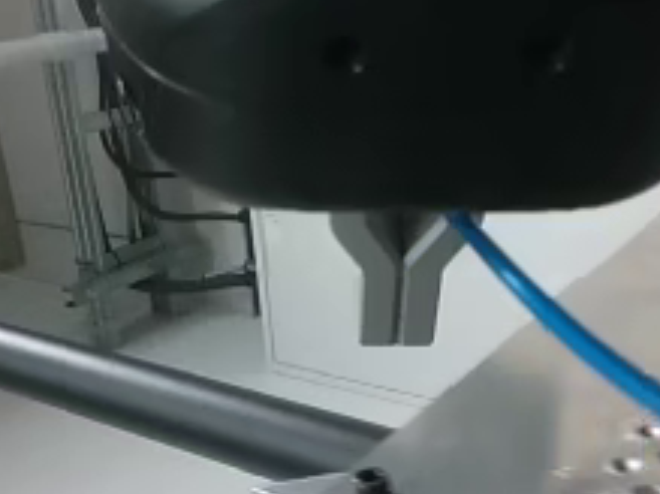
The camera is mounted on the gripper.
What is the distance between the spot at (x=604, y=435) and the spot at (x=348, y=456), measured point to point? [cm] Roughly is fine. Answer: The real-world distance between the spot at (x=604, y=435) and the spot at (x=348, y=456) is approximately 9 cm.
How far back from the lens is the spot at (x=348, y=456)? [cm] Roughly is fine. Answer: The distance between the lens and the spot at (x=348, y=456) is 31 cm.
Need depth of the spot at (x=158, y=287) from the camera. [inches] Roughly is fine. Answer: Measured from the camera, the spot at (x=158, y=287) is 83 in away.
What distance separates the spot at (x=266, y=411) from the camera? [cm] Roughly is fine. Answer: The spot at (x=266, y=411) lies at roughly 34 cm from the camera.
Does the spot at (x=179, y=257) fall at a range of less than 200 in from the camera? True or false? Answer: true
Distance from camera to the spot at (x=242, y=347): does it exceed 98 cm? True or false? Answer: true
